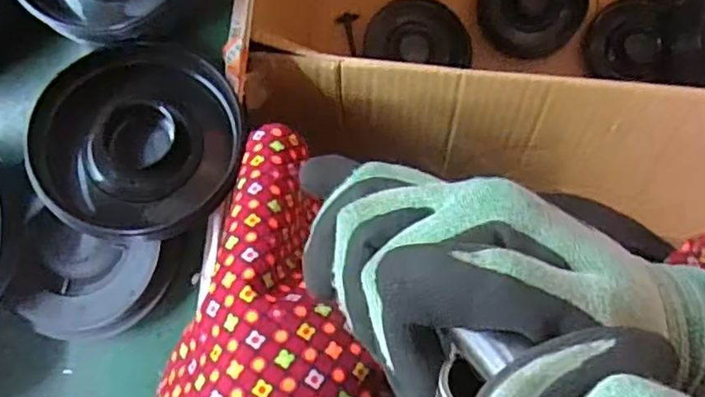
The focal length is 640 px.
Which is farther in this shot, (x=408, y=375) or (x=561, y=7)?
(x=561, y=7)

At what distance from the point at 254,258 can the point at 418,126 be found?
0.217 m

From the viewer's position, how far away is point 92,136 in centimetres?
39.0

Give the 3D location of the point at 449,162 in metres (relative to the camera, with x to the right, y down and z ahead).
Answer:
(0.080, -0.030, 0.535)

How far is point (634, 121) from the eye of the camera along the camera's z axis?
1.535 feet

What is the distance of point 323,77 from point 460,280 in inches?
11.71

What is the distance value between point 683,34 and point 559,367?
2.411 feet

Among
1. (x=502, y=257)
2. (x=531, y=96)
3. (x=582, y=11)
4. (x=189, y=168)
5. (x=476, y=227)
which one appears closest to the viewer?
(x=502, y=257)

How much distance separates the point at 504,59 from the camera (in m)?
0.798

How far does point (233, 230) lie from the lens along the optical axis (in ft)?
1.093

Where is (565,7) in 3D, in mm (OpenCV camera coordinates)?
(254, -227, 755)

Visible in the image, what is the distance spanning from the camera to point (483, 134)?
1.627ft

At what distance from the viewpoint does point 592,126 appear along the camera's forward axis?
476 millimetres

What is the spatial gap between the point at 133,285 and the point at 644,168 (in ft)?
1.327

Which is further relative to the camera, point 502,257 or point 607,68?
point 607,68

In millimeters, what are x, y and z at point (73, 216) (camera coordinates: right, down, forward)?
(-166, 10, 383)

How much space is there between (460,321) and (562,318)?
0.028 m

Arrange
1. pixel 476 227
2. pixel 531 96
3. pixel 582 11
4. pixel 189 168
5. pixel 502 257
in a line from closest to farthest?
pixel 502 257 → pixel 476 227 → pixel 189 168 → pixel 531 96 → pixel 582 11

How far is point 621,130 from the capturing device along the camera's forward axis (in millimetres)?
474

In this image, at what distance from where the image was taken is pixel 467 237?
202 millimetres

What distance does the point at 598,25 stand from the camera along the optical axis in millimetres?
799

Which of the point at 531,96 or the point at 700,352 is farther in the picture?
the point at 531,96

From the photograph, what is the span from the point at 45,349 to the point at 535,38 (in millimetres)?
626
